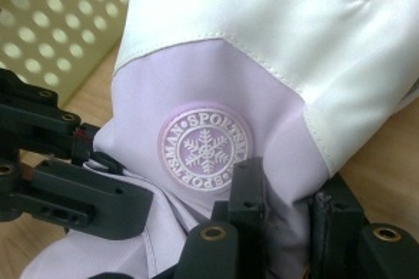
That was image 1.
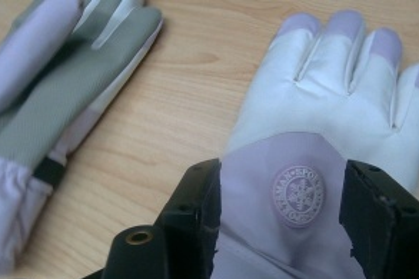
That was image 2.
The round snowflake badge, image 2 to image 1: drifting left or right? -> Left
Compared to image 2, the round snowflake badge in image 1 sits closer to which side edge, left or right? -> Left
